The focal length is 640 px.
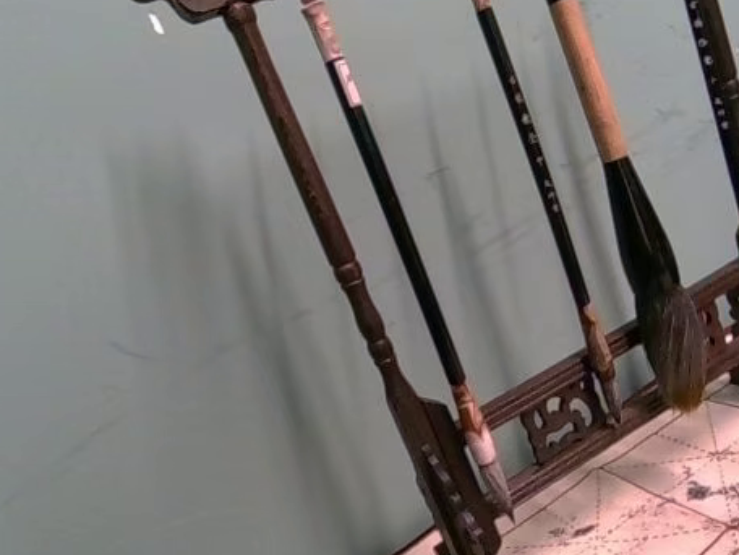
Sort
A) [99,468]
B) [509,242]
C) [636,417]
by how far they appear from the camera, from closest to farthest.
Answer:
[636,417]
[99,468]
[509,242]

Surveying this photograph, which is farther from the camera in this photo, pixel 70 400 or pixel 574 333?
pixel 574 333

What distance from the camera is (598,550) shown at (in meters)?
0.28

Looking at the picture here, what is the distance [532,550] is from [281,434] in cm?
16.5

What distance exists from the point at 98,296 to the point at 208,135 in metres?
0.11

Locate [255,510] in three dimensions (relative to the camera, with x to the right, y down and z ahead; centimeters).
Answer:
(-7.1, 14.3, 38.8)

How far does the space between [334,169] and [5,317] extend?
199mm

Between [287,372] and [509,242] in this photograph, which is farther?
[509,242]

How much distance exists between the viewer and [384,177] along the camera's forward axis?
0.29 meters

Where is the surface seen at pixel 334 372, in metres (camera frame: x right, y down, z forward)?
(-0.022, 0.059, 0.399)

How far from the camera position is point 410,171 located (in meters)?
0.40

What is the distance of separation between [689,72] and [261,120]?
0.32m

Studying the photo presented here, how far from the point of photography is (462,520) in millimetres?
280

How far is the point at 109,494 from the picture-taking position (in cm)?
35.7

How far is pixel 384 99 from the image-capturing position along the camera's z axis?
0.39 meters

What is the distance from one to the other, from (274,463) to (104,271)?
15.2cm

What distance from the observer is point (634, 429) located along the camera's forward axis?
1.049ft

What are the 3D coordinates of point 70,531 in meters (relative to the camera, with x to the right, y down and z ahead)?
(-0.168, 0.143, 0.351)

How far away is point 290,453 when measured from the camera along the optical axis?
0.39 metres

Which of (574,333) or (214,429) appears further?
(574,333)

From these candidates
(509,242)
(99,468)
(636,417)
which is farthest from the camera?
(509,242)

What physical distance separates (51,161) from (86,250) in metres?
0.05

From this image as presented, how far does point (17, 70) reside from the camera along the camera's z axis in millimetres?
325
